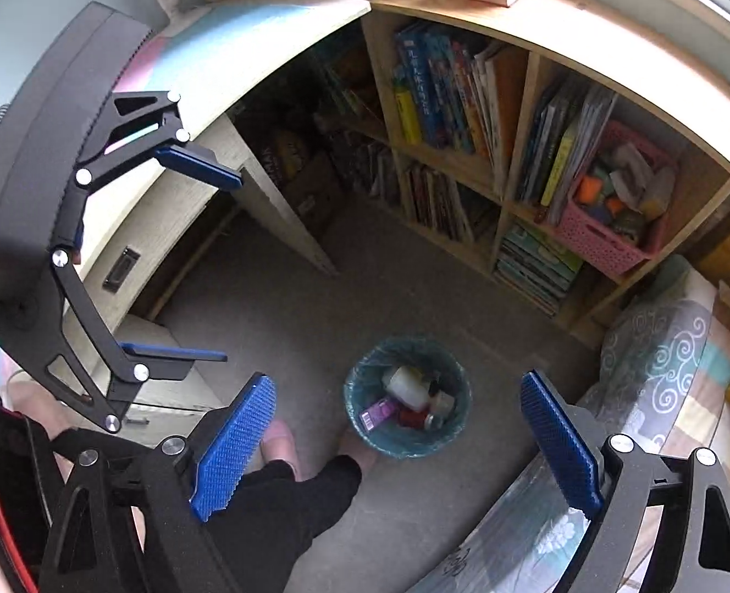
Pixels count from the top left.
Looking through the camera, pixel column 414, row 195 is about 89 centimeters away.
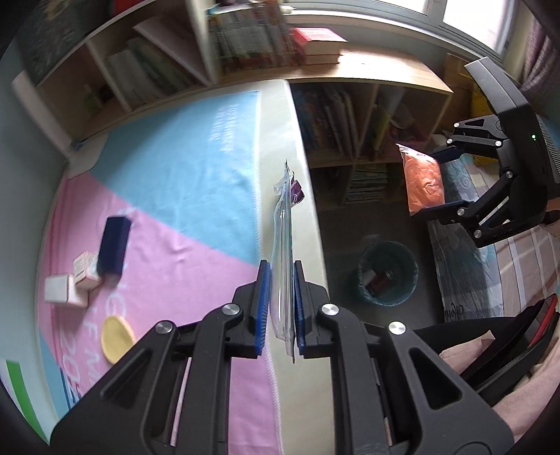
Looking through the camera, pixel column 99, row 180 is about 34 centimeters away.
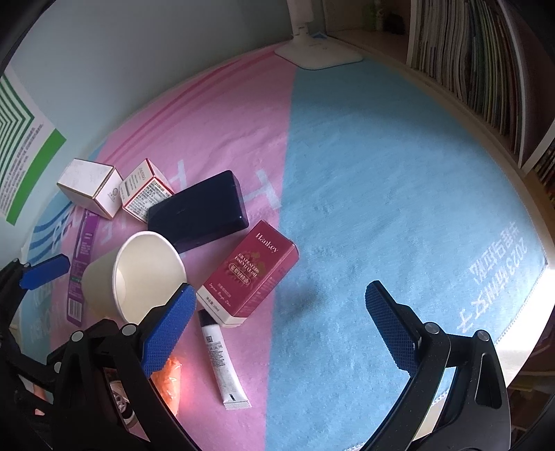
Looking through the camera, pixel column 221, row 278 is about 12 centimeters away.
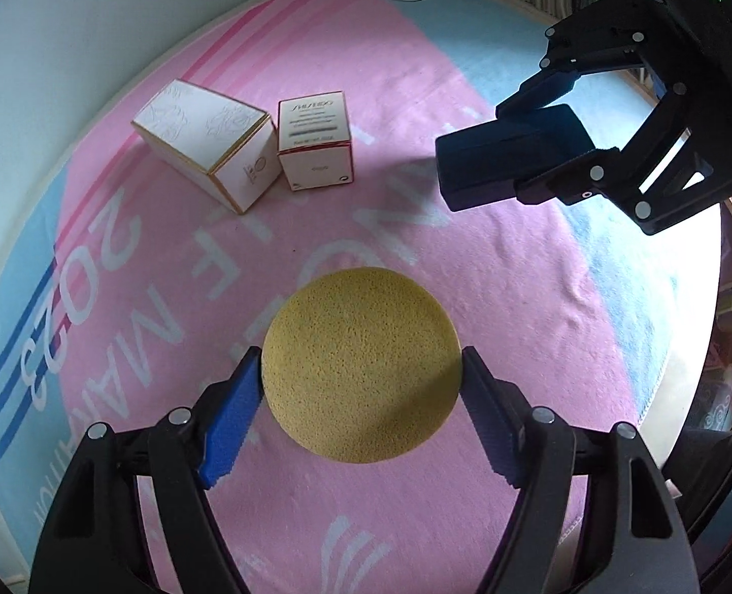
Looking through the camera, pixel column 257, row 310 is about 17 centimeters away.
